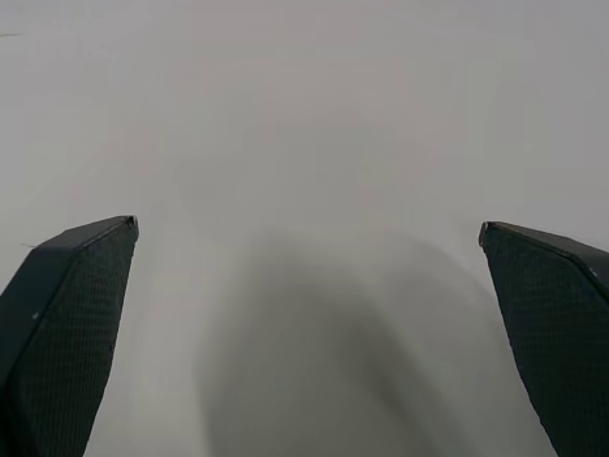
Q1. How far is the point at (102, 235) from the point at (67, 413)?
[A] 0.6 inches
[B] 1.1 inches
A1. B

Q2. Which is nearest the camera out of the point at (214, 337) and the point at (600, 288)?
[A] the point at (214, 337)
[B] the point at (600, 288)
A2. B

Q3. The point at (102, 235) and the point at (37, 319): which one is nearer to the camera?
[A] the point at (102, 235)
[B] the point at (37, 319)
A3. B

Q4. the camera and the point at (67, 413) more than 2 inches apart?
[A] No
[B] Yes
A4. B

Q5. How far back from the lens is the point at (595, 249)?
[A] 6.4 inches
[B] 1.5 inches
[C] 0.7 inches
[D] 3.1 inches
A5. D

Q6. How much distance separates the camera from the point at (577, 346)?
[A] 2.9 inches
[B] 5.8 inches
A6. A

